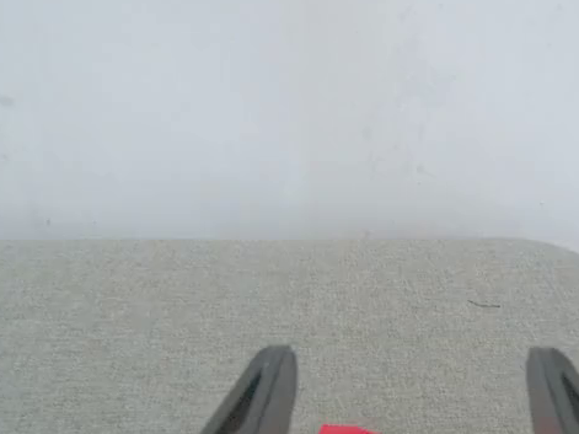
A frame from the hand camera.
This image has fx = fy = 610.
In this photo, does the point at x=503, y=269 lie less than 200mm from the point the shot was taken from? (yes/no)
No
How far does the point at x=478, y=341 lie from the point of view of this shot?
I'd estimate 340mm.
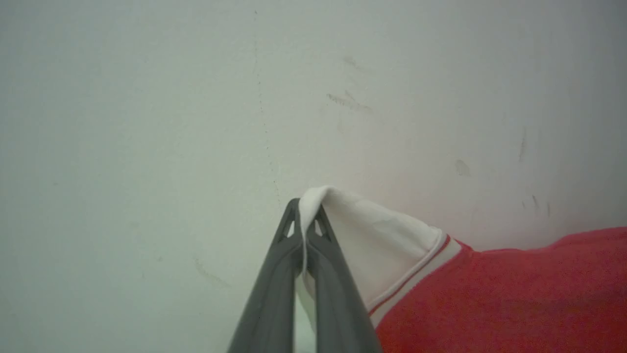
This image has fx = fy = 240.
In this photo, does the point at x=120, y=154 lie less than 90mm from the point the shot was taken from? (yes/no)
No
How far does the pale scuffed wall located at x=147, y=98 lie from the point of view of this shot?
I'd estimate 141mm.
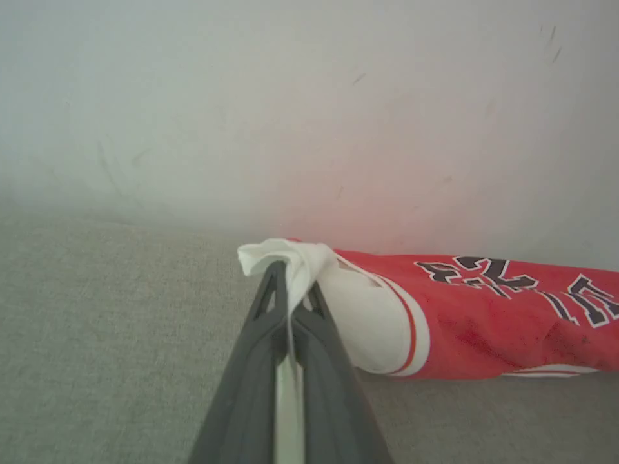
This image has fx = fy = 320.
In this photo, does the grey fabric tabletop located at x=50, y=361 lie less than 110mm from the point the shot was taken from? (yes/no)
No
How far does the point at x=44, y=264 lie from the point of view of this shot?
I'd estimate 214mm.
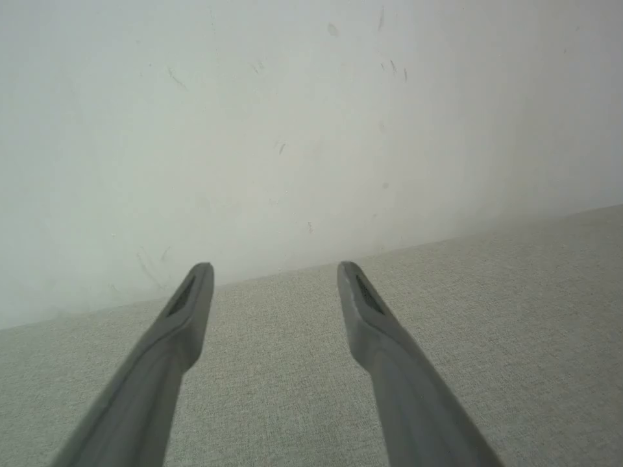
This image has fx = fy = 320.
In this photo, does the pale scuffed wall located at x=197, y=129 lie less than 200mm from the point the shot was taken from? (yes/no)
No
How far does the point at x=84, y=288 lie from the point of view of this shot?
I'd estimate 474mm.
